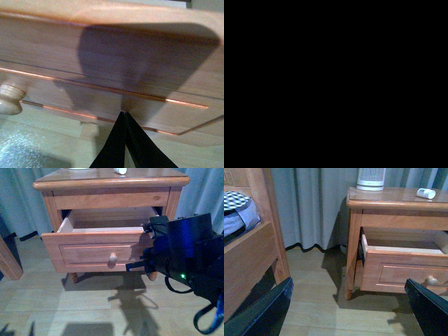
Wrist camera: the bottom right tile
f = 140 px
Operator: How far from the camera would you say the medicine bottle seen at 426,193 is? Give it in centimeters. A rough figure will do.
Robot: roughly 46 cm
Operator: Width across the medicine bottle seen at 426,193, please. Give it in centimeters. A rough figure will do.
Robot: roughly 3 cm
